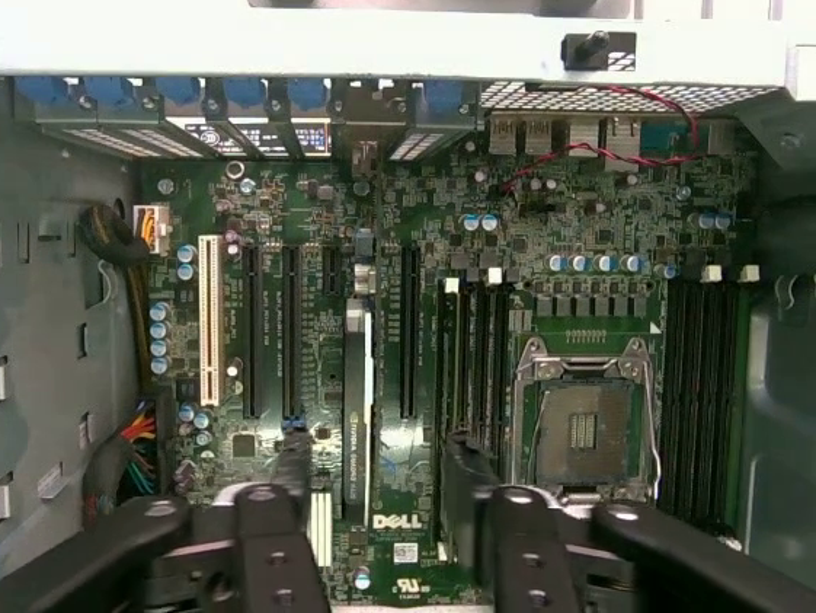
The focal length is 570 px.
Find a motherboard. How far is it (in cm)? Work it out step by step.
Position in the image: (387, 307)
Opposite edges: (159, 382), (678, 354)
Size in pixels = sqrt((678 - 159)^2 + (382 - 354)^2) = 520 px
Actual size ≈ 27.6 cm
Depth = focal length * actual size / size in pixels = 570 * 27.6 / 520 = 30.3 cm
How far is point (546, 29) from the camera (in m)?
0.146
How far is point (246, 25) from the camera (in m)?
0.142
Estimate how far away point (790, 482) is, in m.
0.284
